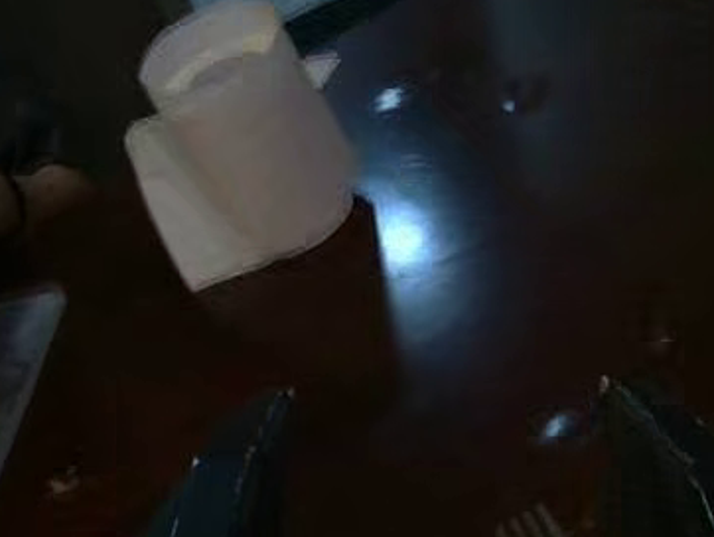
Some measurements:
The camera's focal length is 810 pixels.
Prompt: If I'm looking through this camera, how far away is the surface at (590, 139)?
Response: roughly 44 cm

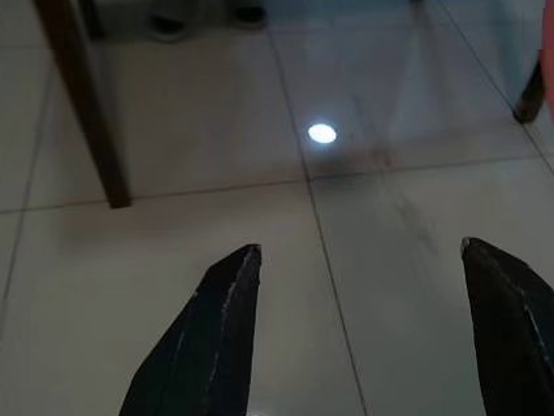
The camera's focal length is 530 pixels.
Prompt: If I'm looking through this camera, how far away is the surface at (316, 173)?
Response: roughly 108 cm

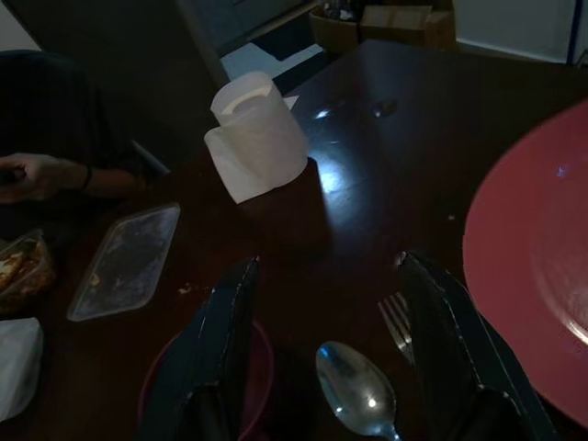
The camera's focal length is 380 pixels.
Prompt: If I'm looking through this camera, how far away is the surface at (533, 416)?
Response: roughly 6 cm

